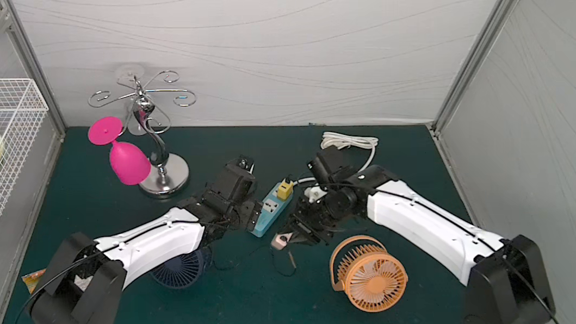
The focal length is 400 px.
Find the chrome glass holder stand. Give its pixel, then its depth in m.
(168, 173), 1.119 m
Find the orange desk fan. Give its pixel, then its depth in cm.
(372, 278), 82.3 cm
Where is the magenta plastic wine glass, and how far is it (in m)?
(129, 164), 0.927 m
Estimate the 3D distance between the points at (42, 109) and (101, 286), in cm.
49.0
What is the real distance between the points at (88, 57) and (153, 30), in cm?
19.8
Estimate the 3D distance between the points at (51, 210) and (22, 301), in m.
0.286
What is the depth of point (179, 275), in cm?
86.3
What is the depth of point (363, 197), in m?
0.609
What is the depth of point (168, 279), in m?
0.863
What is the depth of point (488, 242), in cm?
49.3
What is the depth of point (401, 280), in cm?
83.3
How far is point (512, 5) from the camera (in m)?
0.943
